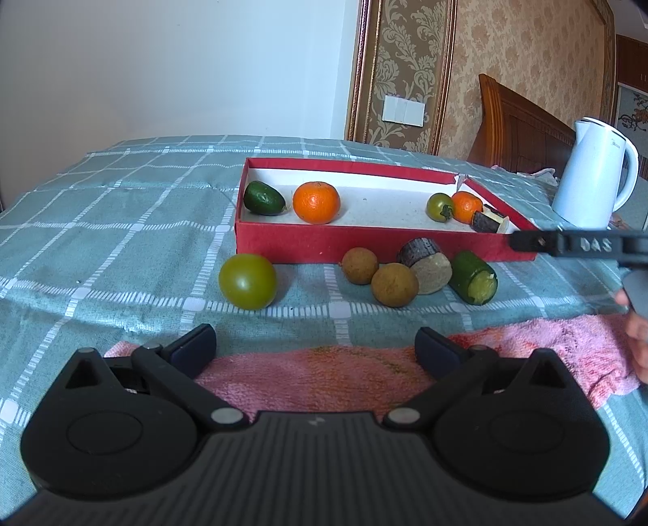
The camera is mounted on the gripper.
Tell me the move, in the camera's own directions (left/right, up/down, forward/back), that brings the dark green fruit @ x=262, y=200 to where the pink towel @ x=331, y=377 is.

5.7 centimeters right / 10.4 centimeters down / 15.4 centimeters back

Looking at this image, is the yellow-green round fruit @ x=246, y=278 narrow enough for a gripper whose fingers open to 5 centimeters?

Yep

To be placed on the yellow-green round fruit @ x=246, y=278, does the pink towel @ x=331, y=377 have to go down or up in the frame?

Up

From where the camera sits, is the dark green fruit @ x=262, y=200 closer or farther than the yellow-green round fruit @ x=246, y=278?

Farther

